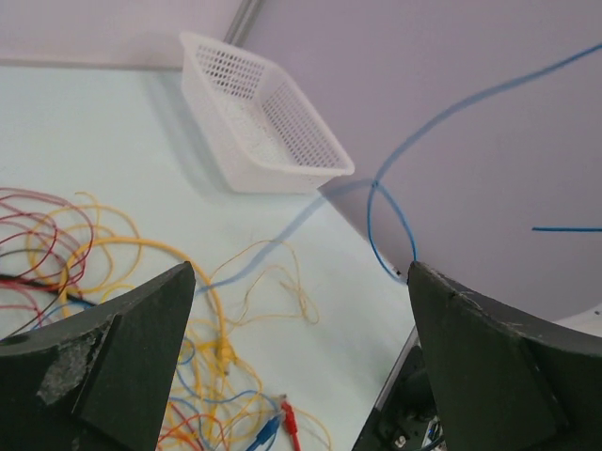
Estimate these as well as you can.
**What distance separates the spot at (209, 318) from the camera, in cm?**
Looks like 44.7 cm.

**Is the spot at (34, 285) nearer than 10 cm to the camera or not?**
nope

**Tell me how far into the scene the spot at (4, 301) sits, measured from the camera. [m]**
Its depth is about 0.336 m.

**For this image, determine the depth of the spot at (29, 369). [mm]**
The camera is 61 mm from the spot at (29, 369).

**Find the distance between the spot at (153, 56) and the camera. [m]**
Estimated at 0.736 m.

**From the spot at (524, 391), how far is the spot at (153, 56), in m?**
About 0.840 m apart.

